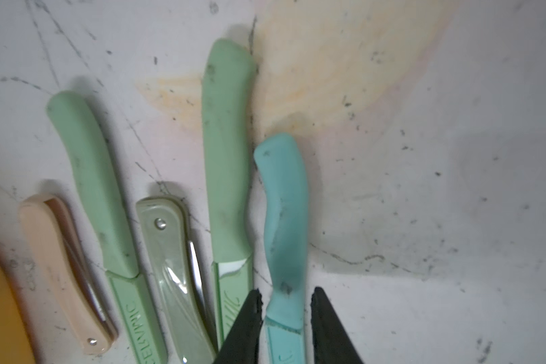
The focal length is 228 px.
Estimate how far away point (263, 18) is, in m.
0.083
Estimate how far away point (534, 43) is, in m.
0.071
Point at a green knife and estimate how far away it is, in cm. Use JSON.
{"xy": [229, 157], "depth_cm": 9.0}
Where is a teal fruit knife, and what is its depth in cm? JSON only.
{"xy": [284, 203], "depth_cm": 8.8}
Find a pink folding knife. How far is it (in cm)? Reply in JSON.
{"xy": [60, 269], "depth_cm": 12.3}
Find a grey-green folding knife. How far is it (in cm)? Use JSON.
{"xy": [172, 273], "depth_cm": 11.0}
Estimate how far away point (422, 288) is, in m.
0.100
